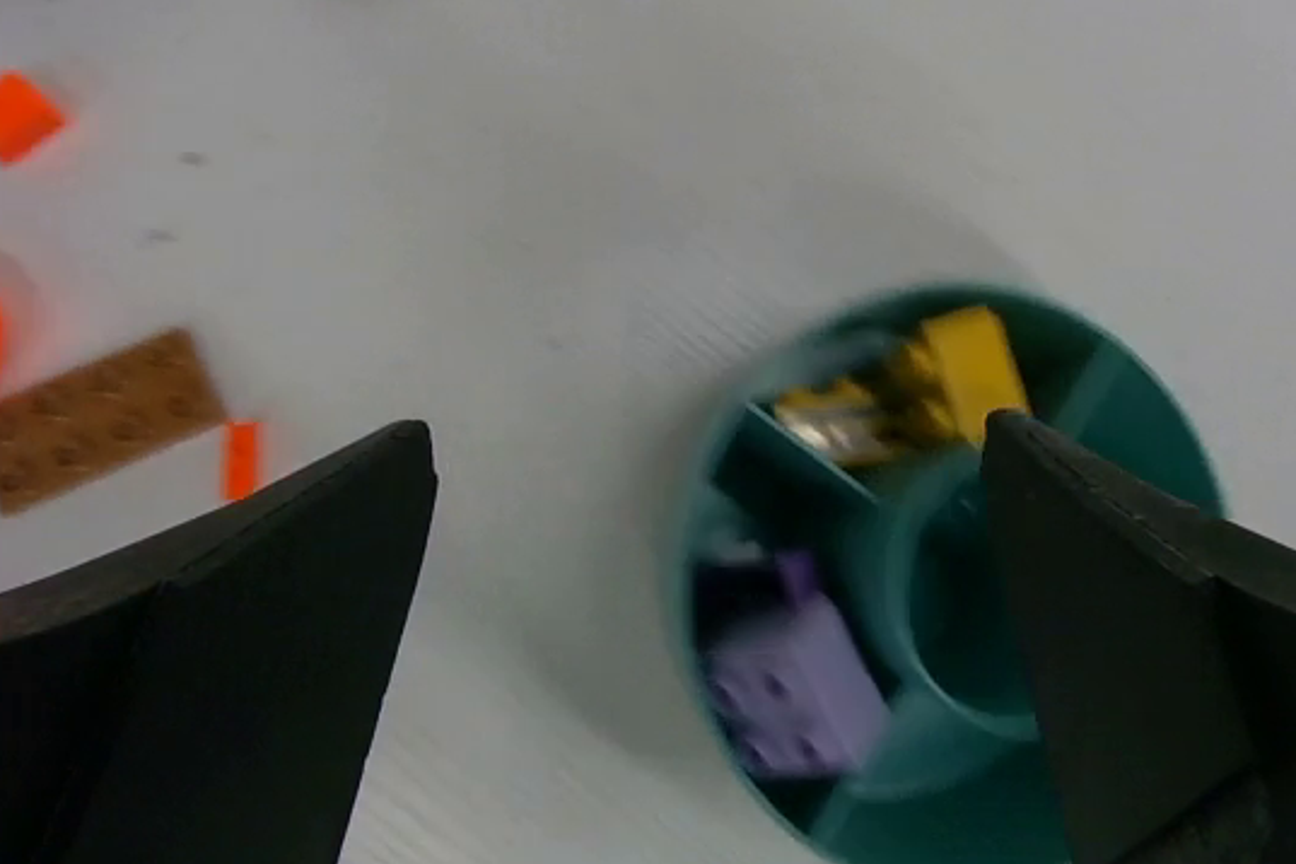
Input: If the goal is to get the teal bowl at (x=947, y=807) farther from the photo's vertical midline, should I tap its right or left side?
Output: left
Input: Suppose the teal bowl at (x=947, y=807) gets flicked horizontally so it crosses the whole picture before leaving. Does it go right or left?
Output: left
